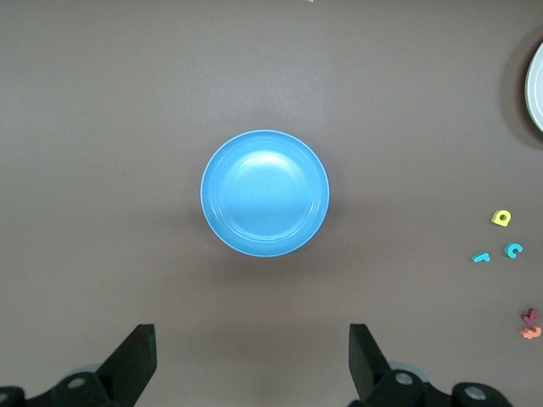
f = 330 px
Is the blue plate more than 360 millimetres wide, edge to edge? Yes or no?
No.
